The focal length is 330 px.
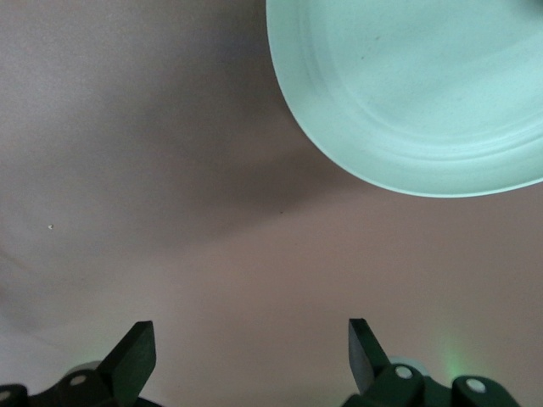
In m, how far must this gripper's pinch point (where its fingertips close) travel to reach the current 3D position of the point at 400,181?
0.14

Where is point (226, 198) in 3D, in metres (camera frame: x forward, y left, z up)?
(0.286, 0.041, 0.005)

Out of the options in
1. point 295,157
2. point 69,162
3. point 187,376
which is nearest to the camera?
point 295,157

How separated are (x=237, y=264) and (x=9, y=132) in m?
0.23

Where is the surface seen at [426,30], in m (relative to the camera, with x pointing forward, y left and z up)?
(0.181, -0.085, 0.097)

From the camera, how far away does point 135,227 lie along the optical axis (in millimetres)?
324

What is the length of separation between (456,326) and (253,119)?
336 mm

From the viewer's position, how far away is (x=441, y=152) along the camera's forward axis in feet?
0.73

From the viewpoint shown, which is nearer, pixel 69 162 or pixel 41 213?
pixel 69 162

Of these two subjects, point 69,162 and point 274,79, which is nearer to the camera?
point 274,79

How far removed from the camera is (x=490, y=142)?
0.702 ft

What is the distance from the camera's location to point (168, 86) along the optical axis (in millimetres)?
224

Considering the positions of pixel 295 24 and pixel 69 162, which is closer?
pixel 295 24

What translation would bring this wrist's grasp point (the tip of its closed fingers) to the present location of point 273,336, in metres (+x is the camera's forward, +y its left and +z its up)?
(0.273, -0.011, -0.116)

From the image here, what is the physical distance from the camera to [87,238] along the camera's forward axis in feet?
1.13

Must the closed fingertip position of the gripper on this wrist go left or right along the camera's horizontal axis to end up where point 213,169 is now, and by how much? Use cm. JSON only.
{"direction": "left", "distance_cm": 3.8}

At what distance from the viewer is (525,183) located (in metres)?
0.21

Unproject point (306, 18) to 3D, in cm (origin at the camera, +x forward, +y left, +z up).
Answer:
(17.8, -1.8, 10.2)

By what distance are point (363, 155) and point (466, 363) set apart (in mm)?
376

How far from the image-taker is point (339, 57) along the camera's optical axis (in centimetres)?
19.4

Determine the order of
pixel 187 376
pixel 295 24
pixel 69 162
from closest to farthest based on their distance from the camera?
pixel 295 24 → pixel 69 162 → pixel 187 376

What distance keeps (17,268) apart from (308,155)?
38.6cm

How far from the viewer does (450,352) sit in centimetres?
41.8

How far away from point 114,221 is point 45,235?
0.09m

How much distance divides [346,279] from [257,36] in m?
0.24

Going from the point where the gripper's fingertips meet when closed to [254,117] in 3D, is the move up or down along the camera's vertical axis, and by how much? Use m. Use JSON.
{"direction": "up", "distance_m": 0.122}

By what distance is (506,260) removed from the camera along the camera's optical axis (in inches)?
11.75
